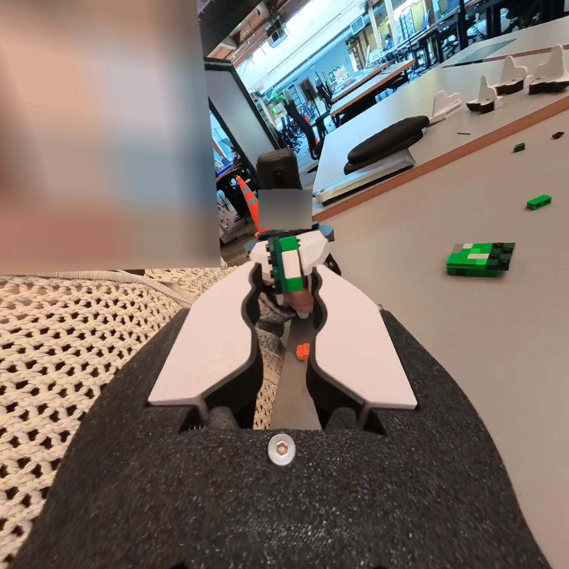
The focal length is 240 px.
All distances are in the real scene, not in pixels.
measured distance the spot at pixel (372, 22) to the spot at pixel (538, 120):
6552mm.
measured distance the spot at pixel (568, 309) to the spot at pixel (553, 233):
97mm.
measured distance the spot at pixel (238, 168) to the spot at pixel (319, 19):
3837mm.
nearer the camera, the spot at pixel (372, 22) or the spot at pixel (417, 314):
The spot at pixel (417, 314).
